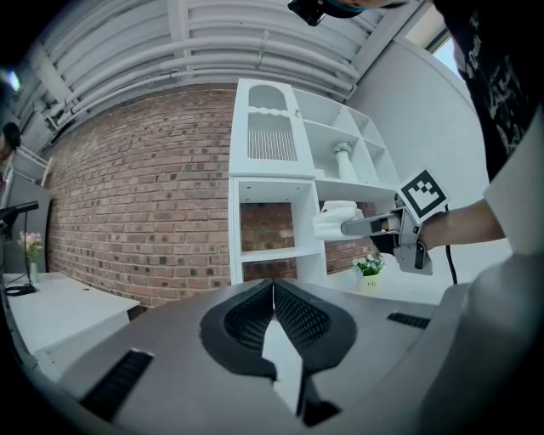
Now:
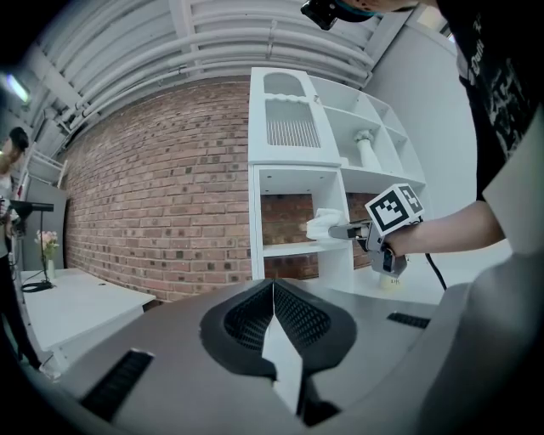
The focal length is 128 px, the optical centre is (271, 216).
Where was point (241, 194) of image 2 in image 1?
[224, 201]
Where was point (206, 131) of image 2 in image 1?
[192, 138]
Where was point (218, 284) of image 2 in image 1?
[200, 289]
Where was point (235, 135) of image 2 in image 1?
[220, 144]
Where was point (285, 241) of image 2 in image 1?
[265, 247]
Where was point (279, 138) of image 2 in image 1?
[258, 151]
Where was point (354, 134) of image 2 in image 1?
[333, 146]
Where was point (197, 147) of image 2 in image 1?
[183, 154]
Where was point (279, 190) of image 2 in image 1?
[259, 199]
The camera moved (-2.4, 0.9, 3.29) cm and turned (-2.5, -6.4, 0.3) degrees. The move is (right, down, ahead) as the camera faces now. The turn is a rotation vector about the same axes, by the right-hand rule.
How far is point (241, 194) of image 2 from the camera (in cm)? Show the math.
Same point in image 1: (224, 201)
Lens distortion: small
Corrected for the turn = (224, 201) rotated by (2.5, 6.4, -0.3) degrees = (239, 196)
Parallax in x = 239 - 241 = -2 px, too small to triangulate
Estimated depth ≈ 64.9 cm
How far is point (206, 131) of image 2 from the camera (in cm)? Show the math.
Same point in image 1: (192, 138)
Lens distortion: too large to triangulate
Estimated depth ≈ 68.6 cm
